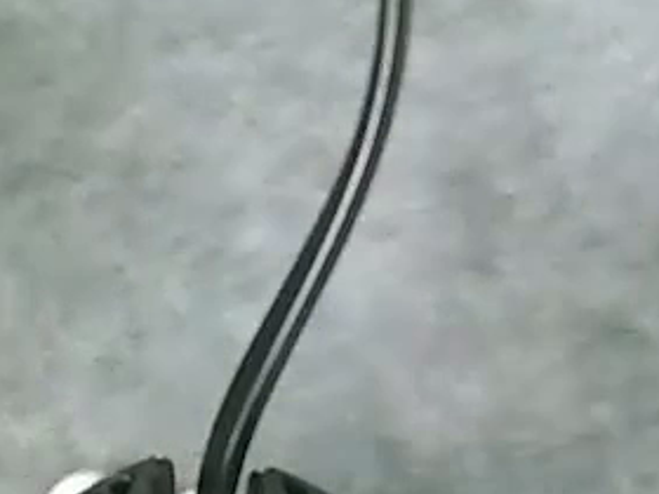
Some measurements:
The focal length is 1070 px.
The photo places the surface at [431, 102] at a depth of 20 cm.
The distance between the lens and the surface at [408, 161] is 20 cm.
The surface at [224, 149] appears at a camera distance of 19 cm.
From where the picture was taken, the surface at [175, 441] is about 17 cm away.
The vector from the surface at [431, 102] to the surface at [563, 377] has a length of 6 cm.
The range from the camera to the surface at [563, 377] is 20 cm.
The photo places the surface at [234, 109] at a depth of 19 cm.
